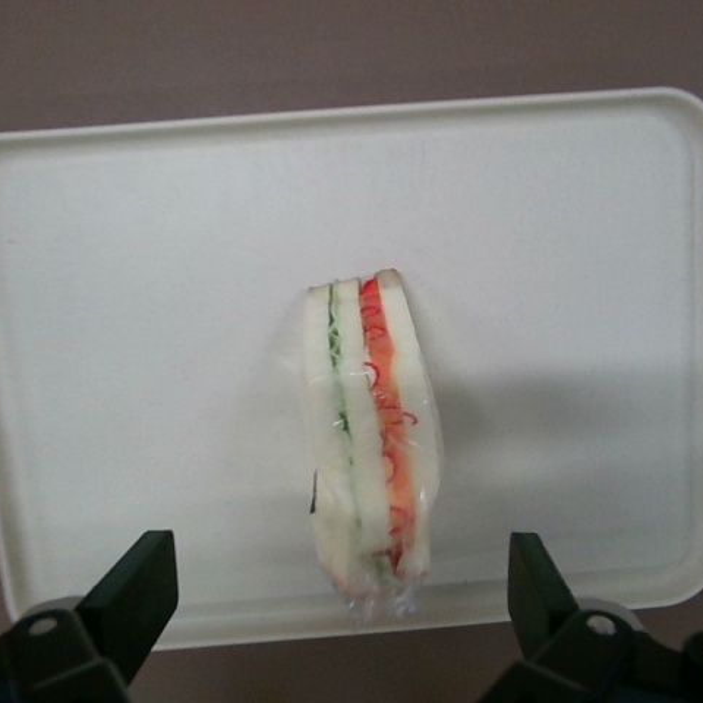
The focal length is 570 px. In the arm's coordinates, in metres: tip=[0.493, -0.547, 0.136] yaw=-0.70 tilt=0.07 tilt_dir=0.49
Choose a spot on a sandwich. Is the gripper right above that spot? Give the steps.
Sandwich: at (362, 440)
Going straight down, the gripper lands at: (352, 487)
Gap right in the image ≈ 0.003 m
Gap up in the image ≈ 0.015 m
Image right, in the arm's axes = (cos(yaw), sin(yaw)) = (cos(-0.70), sin(-0.70)) = (0.765, -0.644)
Image up, in the arm's axes = (-sin(yaw), cos(yaw)) = (0.644, 0.765)
Move = gap right × image right + gap up × image up = 0.003 × (0.765, -0.644) + 0.015 × (0.644, 0.765) = (0.012, 0.010) m
New position = tip + move = (0.493, -0.547) + (0.012, 0.010) = (0.505, -0.537) m
Distance to move = √(0.012² + 0.010²) = 0.016 m
Lined up (within 0.02 m)? 0.016 < 0.02, so yes
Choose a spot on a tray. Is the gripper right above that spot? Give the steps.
Tray: at (93, 292)
Going straight down, the gripper lands at: (352, 487)
Gap right in the image ≈ -0.131 m
Gap up in the image ≈ 0.075 m
Image right, in the arm's axes = (cos(yaw), sin(yaw)) = (cos(-0.70), sin(-0.70)) = (0.765, -0.644)
Image up, in the arm's axes = (-sin(yaw), cos(yaw)) = (0.644, 0.765)
Move = gap right × image right + gap up × image up = -0.131 × (0.765, -0.644) + 0.075 × (0.644, 0.765) = (-0.052, 0.142) m
New position = tip + move = (0.493, -0.547) + (-0.052, 0.142) = (0.441, -0.405) m
Distance to move = √((-0.052)² + 0.142²) = 0.151 m
Lined up (within 0.02 m)? 0.151 ≥ 0.02, so no
